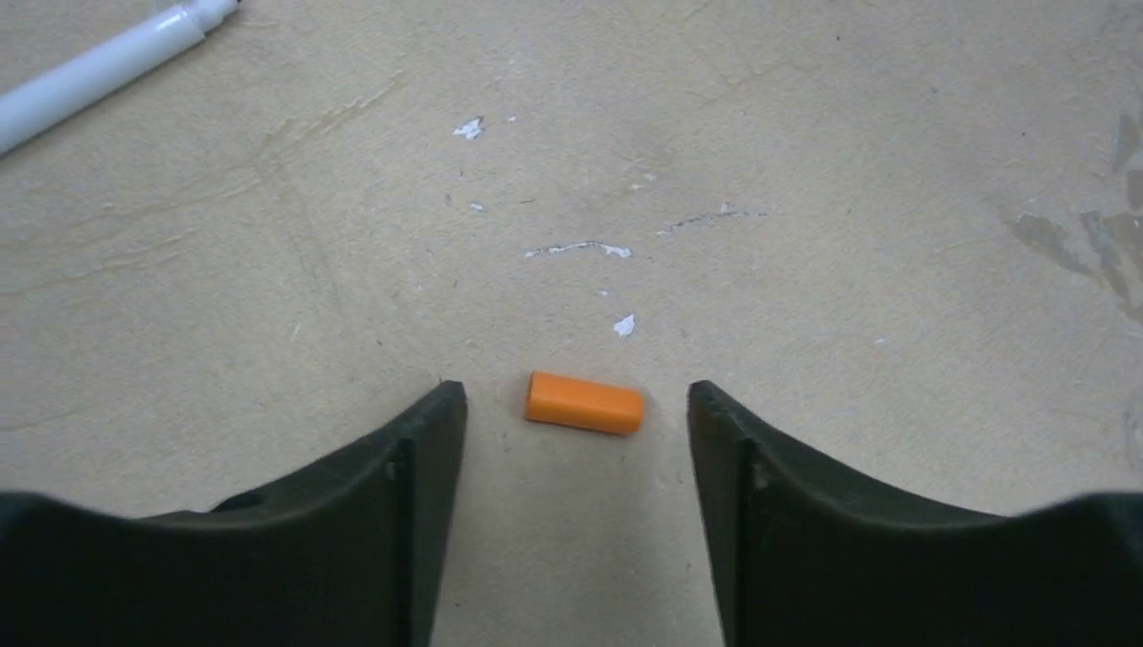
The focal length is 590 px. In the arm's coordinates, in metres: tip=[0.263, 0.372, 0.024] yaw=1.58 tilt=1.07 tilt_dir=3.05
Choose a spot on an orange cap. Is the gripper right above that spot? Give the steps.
Orange cap: at (573, 403)
Spot straight below the gripper: (574, 394)
Offset right in the image ≈ -0.001 m
Offset up in the image ≈ -0.003 m
Image right, in the arm's axes = (cos(yaw), sin(yaw)) = (cos(1.58), sin(1.58)) = (-0.009, 1.000)
Image up, in the arm's axes = (-sin(yaw), cos(yaw)) = (-1.000, -0.009)
Move = offset right × image right + offset up × image up = -0.001 × (-0.009, 1.000) + (-0.003) × (-1.000, -0.009) = (0.003, -0.001) m
New position = tip + move = (0.263, 0.372) + (0.003, -0.001) = (0.266, 0.371) m
Distance to move = √(0.003² + (-0.001)²) = 0.003 m
Lined up (within 0.02 m)? 0.003 < 0.02, so yes
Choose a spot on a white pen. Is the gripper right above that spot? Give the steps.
White pen: at (112, 64)
Spot straight below the gripper: (574, 394)
Offset right in the image ≈ -0.121 m
Offset up in the image ≈ 0.084 m
Image right, in the arm's axes = (cos(yaw), sin(yaw)) = (cos(1.58), sin(1.58)) = (-0.009, 1.000)
Image up, in the arm's axes = (-sin(yaw), cos(yaw)) = (-1.000, -0.009)
Move = offset right × image right + offset up × image up = -0.121 × (-0.009, 1.000) + 0.084 × (-1.000, -0.009) = (-0.083, -0.122) m
New position = tip + move = (0.263, 0.372) + (-0.083, -0.122) = (0.180, 0.250) m
Distance to move = √((-0.083)² + (-0.122)²) = 0.148 m
Lined up (within 0.02 m)? 0.148 ≥ 0.02, so no
